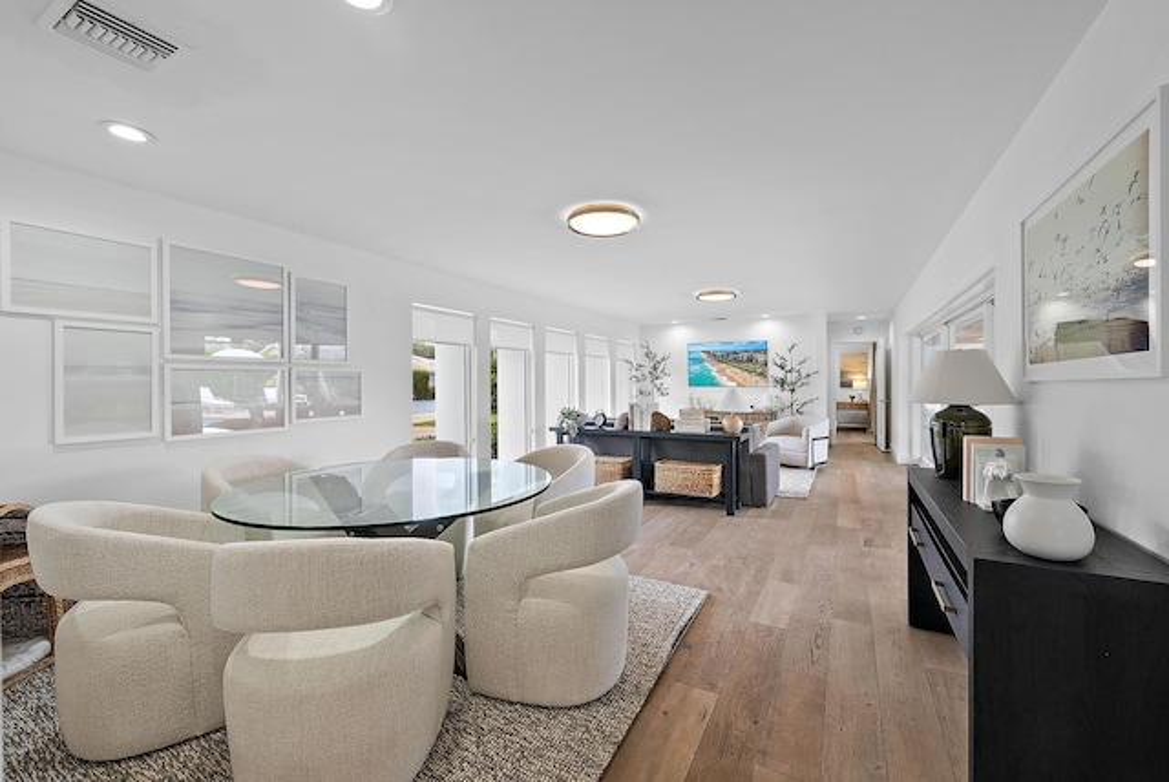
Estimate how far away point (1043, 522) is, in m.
1.39
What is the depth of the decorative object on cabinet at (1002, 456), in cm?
196.1
